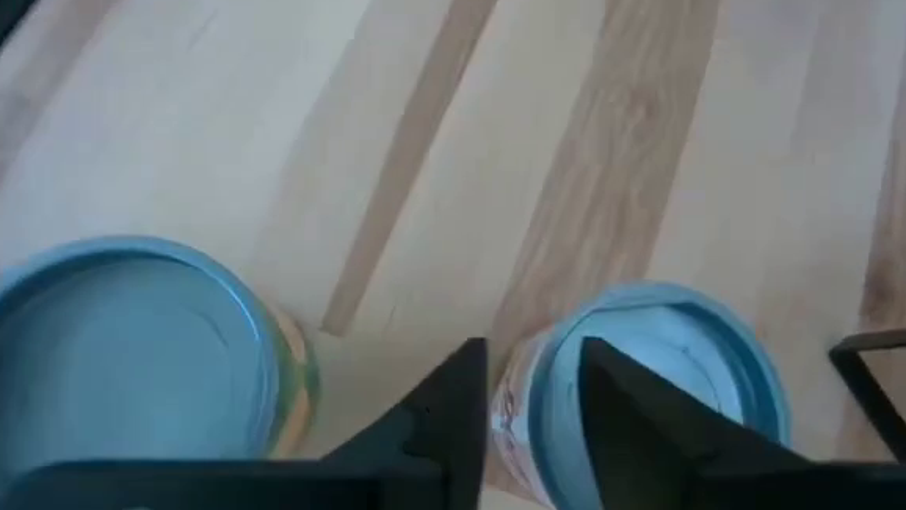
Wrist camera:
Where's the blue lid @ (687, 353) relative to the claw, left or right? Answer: right
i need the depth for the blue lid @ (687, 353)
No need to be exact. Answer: approx. 11 cm
